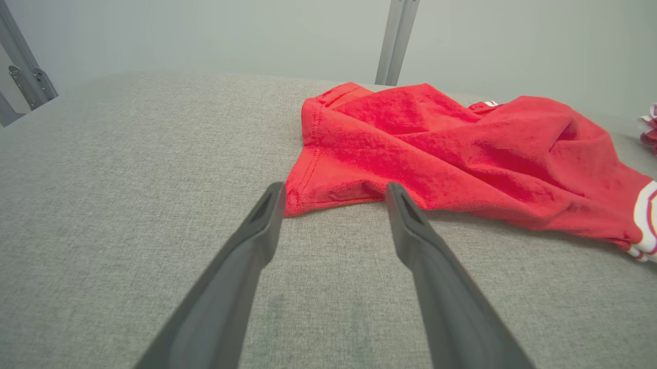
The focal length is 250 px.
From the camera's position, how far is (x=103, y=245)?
0.153m

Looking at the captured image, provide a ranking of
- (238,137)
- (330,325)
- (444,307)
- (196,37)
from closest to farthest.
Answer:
1. (444,307)
2. (330,325)
3. (238,137)
4. (196,37)

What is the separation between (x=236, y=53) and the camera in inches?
24.80

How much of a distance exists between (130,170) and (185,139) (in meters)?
0.052

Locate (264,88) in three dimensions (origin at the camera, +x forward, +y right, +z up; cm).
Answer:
(32.6, -8.4, 12.6)

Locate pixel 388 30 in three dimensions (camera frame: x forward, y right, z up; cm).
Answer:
(61.9, 15.2, 38.8)

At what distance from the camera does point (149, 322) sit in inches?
5.10

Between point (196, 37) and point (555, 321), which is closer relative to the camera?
point (555, 321)

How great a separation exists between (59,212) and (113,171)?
4.5 cm

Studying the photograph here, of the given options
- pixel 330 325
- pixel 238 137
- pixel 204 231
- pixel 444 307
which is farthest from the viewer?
pixel 238 137

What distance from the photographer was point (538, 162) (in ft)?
0.639

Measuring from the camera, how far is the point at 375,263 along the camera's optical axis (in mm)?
163

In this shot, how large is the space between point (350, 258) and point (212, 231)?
0.092 m

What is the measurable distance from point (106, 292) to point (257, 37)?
0.636m

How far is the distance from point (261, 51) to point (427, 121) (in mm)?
558

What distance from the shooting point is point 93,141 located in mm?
219

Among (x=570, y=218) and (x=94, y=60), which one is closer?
(x=570, y=218)

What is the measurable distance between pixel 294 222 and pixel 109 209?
0.129 metres

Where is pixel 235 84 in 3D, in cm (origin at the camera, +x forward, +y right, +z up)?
(32.9, -12.3, 13.2)

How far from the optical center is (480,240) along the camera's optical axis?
0.594 feet

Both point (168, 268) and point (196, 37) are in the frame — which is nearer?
point (168, 268)

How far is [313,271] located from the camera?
0.156m

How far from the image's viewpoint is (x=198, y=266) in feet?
0.495
